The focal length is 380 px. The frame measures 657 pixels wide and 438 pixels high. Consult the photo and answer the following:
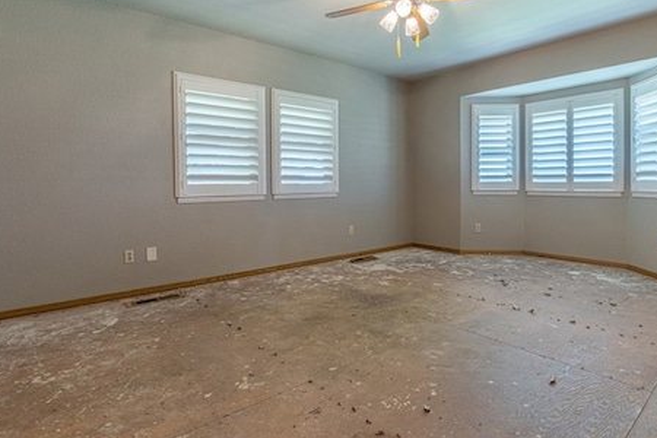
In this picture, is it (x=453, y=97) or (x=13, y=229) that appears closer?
(x=13, y=229)

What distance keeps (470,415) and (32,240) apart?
350 centimetres

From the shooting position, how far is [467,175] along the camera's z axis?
17.2 feet

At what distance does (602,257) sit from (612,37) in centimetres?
257

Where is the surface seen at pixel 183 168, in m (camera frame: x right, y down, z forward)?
(-1.43, -0.52, 3.91)

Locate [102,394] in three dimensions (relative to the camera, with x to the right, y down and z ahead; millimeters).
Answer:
(-1099, 857, 2061)

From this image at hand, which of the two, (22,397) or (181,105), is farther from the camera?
(181,105)

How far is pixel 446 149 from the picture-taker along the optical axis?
542 centimetres

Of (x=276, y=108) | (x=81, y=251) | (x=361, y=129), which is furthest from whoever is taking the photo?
(x=361, y=129)

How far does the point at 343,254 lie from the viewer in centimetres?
525

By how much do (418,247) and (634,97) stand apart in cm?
341

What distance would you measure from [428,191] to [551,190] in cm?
171

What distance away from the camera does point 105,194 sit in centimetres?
359

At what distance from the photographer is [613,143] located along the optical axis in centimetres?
418

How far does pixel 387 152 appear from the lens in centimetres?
564

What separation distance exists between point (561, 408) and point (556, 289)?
2115 millimetres

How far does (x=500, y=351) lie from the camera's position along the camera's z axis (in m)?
2.30

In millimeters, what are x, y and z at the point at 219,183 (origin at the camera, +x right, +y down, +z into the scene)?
(-1136, -398, 4138)

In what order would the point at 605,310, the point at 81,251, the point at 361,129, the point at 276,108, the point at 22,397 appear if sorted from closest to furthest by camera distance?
1. the point at 22,397
2. the point at 605,310
3. the point at 81,251
4. the point at 276,108
5. the point at 361,129

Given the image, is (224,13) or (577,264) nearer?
(224,13)

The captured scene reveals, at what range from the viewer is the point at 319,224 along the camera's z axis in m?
4.98

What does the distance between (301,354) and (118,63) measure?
10.1 feet

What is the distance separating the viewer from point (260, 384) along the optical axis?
207 centimetres
